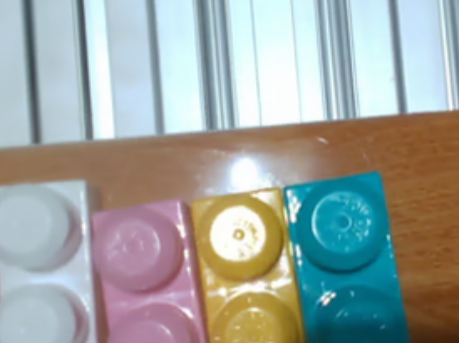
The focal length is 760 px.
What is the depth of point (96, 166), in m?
0.28
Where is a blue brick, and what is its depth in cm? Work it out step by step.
Location: (337, 211)
Endpoints: (304, 322), (402, 305)
Span in pixels = sqrt((402 - 304)**2 + (322 - 305)**2) = 99 px
True span ~ 3.1 cm
Depth = focal length * true span / span in pixels = 760 * 3.1 / 99 = 23.8 cm
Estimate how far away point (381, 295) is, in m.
0.22
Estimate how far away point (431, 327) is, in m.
0.27
